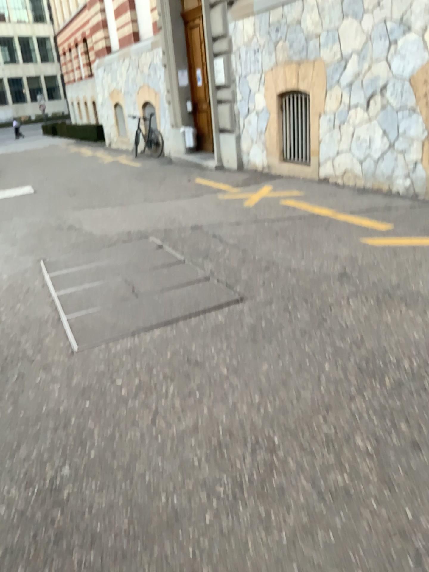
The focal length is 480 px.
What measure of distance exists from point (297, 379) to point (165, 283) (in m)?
1.67

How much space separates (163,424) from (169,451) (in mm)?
180

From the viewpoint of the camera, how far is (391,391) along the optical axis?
2.12m

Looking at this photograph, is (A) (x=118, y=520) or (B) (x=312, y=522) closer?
(B) (x=312, y=522)

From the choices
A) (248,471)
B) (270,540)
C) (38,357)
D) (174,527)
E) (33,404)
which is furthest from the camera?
(38,357)

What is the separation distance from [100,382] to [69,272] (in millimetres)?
1935

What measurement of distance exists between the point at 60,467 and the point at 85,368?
766 mm

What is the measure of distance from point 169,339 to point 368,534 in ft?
5.28

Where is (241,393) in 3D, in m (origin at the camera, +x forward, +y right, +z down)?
(2.24, 0.13, 0.53)

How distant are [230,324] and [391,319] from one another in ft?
3.05

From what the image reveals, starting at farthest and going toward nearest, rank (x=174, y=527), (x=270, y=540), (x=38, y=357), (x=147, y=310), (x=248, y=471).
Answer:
(x=147, y=310)
(x=38, y=357)
(x=248, y=471)
(x=174, y=527)
(x=270, y=540)

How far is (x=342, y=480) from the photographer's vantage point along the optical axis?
168cm

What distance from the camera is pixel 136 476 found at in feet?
6.05

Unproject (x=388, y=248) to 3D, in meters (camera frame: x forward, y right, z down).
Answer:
(3.80, 1.39, -0.25)

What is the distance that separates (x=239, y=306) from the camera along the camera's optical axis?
3.15m

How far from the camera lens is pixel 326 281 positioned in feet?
11.0

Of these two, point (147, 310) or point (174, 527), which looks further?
point (147, 310)

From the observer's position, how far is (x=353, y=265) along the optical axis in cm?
354

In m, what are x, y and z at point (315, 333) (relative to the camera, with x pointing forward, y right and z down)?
(2.68, 0.57, 0.30)

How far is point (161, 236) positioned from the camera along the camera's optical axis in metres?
4.95

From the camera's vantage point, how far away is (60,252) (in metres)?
4.84

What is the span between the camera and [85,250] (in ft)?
15.8

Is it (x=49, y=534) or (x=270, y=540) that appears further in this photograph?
(x=49, y=534)
